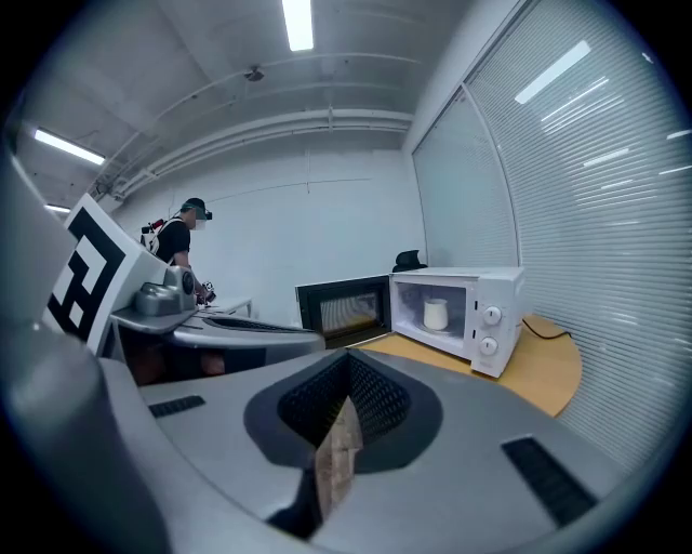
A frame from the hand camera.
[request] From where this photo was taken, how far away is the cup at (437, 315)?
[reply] ~0.52m.
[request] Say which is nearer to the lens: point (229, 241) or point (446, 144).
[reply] Point (446, 144).
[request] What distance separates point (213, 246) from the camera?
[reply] ~2.02m.
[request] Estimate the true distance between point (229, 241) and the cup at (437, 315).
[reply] ~2.59m.
